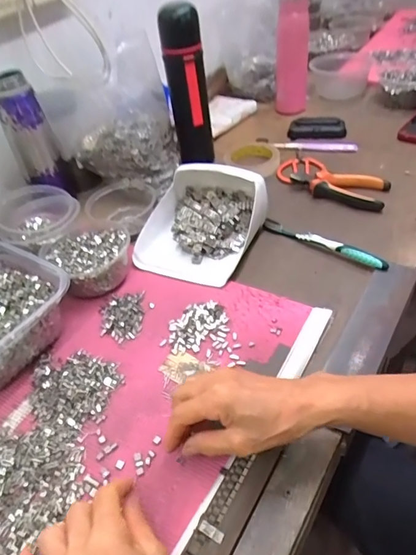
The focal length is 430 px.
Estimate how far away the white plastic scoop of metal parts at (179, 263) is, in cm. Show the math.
Edge pixels: (236, 166), (171, 277)
Actual size ≈ 17.9 cm
Size in the image = sqrt((236 - 171)^2 + (277 - 166)^2) = 129 px
Distance from the camera = focal length * actual size / size in the image = 430 * 17.9 / 129 = 59.7 cm
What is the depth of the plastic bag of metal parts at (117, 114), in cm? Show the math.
Edge pixels: (137, 31), (159, 197)
Actual size ≈ 26.2 cm
Size in the image = sqrt((159 - 137)^2 + (197 - 31)^2) = 167 px
Distance from the camera = focal length * actual size / size in the image = 430 * 26.2 / 167 = 67.5 cm
